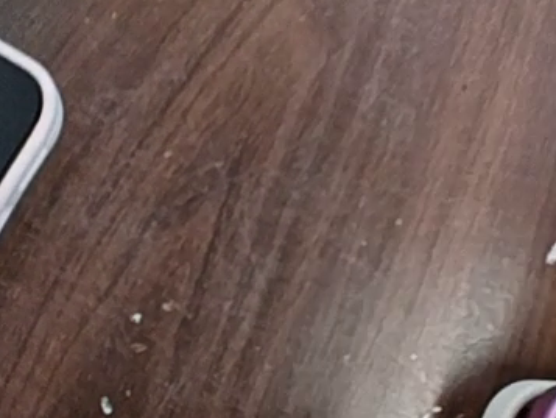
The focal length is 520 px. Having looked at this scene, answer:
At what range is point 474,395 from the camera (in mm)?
120

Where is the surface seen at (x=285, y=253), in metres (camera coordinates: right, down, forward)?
(0.002, 0.011, 0.125)

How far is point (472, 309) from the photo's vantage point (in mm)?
126

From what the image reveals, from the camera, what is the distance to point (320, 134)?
0.134 metres

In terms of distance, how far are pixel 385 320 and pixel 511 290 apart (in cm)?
3.7

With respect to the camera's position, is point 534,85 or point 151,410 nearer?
point 151,410

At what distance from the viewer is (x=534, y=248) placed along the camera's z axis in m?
0.132

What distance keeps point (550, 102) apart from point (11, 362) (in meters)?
0.167

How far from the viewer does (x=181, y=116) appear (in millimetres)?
131

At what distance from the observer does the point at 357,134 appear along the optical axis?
135 millimetres

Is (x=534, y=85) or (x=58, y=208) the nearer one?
(x=58, y=208)

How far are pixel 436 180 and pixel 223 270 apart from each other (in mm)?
60

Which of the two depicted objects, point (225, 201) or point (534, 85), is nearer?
point (225, 201)

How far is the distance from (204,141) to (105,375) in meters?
0.061

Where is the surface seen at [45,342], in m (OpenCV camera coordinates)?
(-0.055, 0.030, 0.113)

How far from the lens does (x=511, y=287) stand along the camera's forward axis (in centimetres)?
12.8

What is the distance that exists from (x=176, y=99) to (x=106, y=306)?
5.4 cm

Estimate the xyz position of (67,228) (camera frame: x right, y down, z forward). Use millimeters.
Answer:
(-51, 4, 121)

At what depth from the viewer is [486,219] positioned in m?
0.133

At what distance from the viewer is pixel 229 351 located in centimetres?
11.7

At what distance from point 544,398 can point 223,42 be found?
0.122m
